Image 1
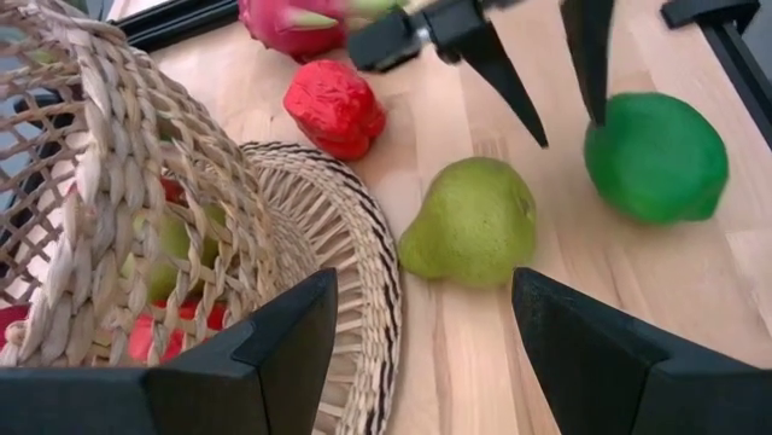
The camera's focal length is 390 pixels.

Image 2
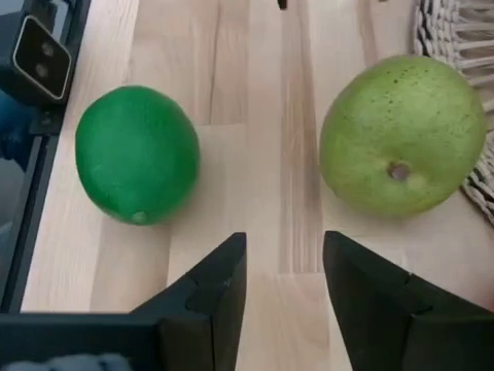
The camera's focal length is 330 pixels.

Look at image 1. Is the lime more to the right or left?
right
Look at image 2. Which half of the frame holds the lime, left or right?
left
